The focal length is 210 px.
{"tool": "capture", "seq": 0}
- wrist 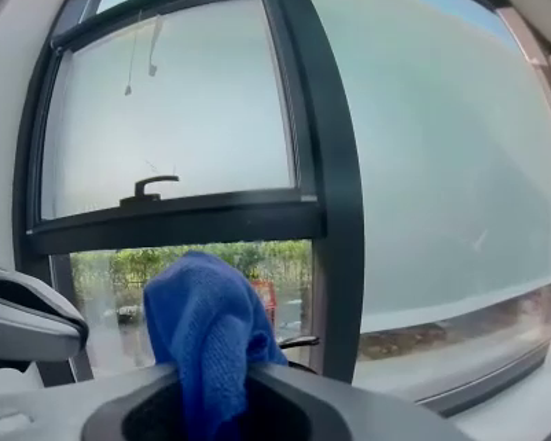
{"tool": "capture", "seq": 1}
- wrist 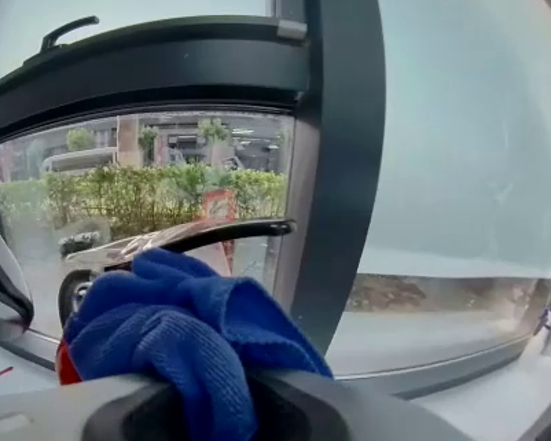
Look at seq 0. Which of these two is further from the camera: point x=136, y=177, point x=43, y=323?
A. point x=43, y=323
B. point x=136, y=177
B. point x=136, y=177
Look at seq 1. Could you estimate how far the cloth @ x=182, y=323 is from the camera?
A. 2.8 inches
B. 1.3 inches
A. 2.8 inches
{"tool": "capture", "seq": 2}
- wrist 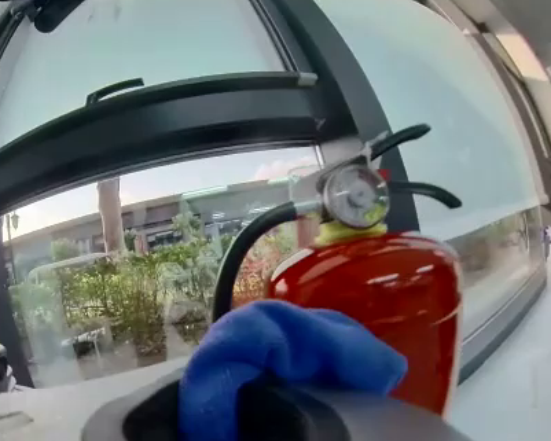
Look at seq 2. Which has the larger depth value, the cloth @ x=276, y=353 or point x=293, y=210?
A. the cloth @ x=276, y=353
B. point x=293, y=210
B. point x=293, y=210
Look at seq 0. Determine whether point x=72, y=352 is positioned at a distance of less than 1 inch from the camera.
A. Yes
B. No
B. No
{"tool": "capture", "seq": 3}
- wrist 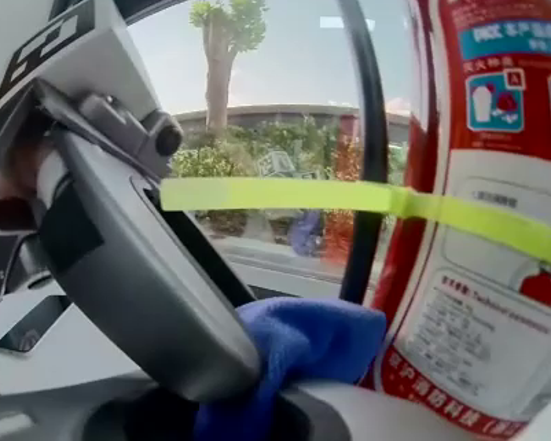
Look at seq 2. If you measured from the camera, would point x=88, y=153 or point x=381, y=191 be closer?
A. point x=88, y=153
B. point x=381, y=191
B. point x=381, y=191
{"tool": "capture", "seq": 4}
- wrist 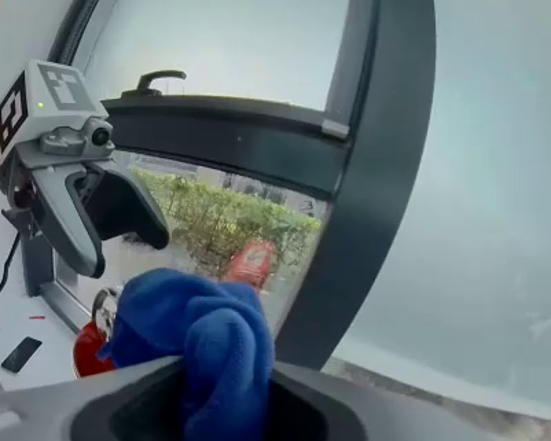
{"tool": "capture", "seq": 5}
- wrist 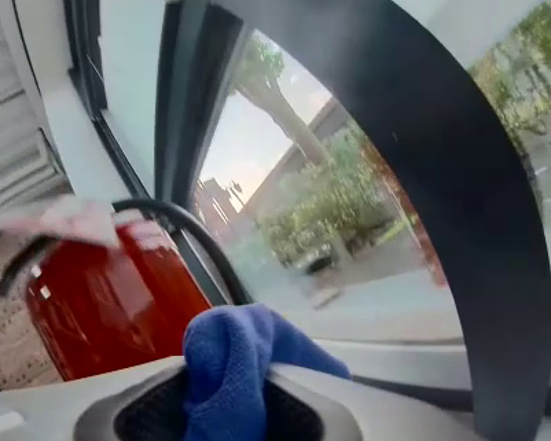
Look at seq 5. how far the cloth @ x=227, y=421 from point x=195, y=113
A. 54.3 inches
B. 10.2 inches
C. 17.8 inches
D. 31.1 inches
C. 17.8 inches
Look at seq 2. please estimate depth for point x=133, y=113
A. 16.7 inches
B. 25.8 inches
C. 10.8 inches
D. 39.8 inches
C. 10.8 inches
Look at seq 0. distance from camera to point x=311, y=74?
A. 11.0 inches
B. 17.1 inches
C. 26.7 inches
B. 17.1 inches
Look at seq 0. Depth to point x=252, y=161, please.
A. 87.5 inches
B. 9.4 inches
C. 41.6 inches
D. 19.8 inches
D. 19.8 inches
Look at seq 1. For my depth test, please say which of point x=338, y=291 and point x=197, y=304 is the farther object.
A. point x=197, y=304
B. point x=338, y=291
B. point x=338, y=291
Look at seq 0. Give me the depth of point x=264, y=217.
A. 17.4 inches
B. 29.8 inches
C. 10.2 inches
A. 17.4 inches
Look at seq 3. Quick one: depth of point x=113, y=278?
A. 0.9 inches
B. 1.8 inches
B. 1.8 inches
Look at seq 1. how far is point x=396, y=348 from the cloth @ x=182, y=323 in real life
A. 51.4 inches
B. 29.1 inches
B. 29.1 inches
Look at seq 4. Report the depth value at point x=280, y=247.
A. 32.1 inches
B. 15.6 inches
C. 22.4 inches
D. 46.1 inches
B. 15.6 inches
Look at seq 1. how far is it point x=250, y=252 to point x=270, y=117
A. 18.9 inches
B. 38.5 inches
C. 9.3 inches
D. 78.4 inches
C. 9.3 inches
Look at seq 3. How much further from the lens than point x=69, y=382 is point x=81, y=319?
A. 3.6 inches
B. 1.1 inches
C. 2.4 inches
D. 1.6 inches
A. 3.6 inches
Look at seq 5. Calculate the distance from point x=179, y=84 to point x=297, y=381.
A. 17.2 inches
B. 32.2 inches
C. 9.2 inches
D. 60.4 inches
A. 17.2 inches
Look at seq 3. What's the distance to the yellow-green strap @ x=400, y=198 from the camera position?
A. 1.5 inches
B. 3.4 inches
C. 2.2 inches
B. 3.4 inches
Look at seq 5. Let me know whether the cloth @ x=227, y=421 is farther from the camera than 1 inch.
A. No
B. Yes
B. Yes
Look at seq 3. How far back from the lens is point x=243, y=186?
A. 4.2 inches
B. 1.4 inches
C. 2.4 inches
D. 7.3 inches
C. 2.4 inches
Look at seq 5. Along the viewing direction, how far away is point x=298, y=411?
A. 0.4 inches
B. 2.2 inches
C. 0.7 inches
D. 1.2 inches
B. 2.2 inches
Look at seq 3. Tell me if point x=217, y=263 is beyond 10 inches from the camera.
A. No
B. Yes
A. No
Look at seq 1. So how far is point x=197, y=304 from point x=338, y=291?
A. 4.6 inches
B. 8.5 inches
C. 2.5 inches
B. 8.5 inches
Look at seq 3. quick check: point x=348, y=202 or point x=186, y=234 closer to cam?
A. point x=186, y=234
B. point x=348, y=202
B. point x=348, y=202
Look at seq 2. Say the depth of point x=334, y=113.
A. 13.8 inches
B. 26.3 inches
A. 13.8 inches
